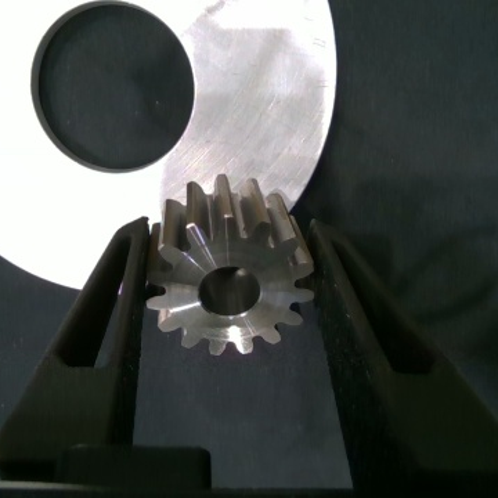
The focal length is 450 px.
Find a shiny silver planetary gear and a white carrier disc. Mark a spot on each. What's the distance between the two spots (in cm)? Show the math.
Shiny silver planetary gear: at (228, 288), depth: about 11.7 cm
White carrier disc: at (259, 112), depth: about 13.7 cm
Difference in the image plane: about 5.3 cm
Depth difference = 13.7 - 11.7 = 2.0 cm
Straight-line distance = sqrt(difference in the image plane^2 + depth difference^2) = sqrt(5.3^2 + 2.0^2) = 5.7 cm
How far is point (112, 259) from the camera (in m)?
0.103
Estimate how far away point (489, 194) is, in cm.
15.3
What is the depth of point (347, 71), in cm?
13.9
